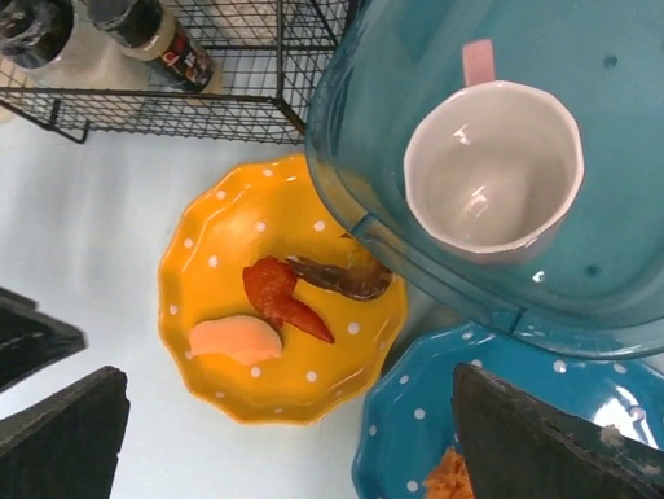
does the yellow plate at <260, 217> fall within 53 cm of gripper tips -> Yes
How far to go forward till I'm level with the blue plate at <615, 393>? No need to be exact. Use a full sentence. -> Measured along the approach axis, the fingertips are short of the blue plate at <615, 393> by 9 cm.
How far forward of the tool tip is the cup at <493, 156>, along the tool axis? No need to be exact. Use a full sentence. -> The cup at <493, 156> lies ahead of the gripper tips, along the gripper axis, by 20 cm.
Left or right of the gripper: the cup at <493, 156>? Use a full sentence. -> The side of the gripper that the cup at <493, 156> is on is the right.
is the gripper right of the blue plate at <615, 393> -> No
